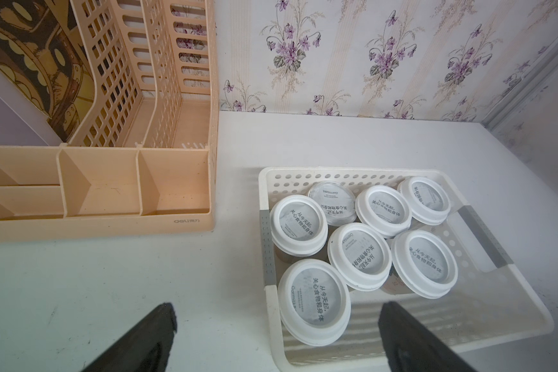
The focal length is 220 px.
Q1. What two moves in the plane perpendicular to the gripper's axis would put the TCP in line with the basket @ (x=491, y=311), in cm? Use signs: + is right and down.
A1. [26.2, 15.7]

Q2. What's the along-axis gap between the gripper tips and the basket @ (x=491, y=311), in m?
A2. 0.112

